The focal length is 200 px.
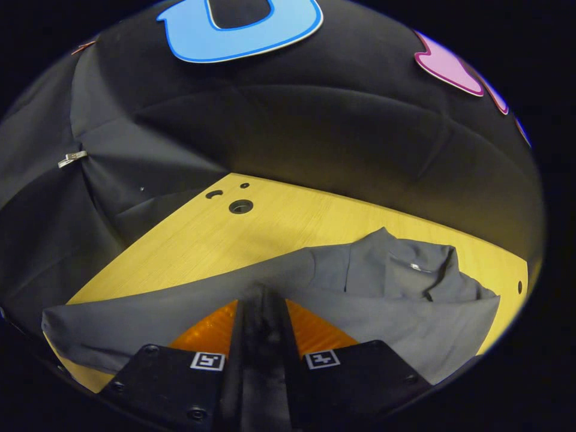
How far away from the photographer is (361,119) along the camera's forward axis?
0.804 feet

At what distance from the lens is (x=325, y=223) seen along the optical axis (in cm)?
36.9

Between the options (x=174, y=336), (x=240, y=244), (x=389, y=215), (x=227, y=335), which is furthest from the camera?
(x=389, y=215)

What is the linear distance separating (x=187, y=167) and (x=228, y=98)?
303 millimetres

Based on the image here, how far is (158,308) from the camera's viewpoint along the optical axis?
7.65 inches

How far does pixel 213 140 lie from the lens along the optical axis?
1.341 feet

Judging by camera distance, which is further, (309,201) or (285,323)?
(309,201)

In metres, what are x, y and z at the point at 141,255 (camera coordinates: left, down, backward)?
(0.282, 0.088, -0.289)

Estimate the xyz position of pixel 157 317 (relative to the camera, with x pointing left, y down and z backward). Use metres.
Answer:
(0.170, 0.158, -0.183)

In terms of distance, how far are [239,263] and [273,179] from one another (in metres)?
0.290

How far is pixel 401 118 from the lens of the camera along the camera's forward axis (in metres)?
0.211

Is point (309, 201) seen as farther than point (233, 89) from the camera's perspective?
Yes

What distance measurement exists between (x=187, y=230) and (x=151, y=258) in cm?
10.1

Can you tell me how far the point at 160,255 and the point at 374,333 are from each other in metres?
0.374

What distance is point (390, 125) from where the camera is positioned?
0.231m

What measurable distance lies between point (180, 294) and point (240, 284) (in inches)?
3.60

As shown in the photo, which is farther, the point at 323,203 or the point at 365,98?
the point at 323,203

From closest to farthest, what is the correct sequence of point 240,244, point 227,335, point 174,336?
point 227,335 → point 174,336 → point 240,244

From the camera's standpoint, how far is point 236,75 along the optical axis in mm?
230

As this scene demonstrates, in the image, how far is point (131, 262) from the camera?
0.270 meters

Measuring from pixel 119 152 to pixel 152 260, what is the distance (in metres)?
0.419

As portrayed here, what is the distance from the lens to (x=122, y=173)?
16.89 inches

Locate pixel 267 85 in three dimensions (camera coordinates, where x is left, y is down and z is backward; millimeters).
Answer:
(20, -236, -240)
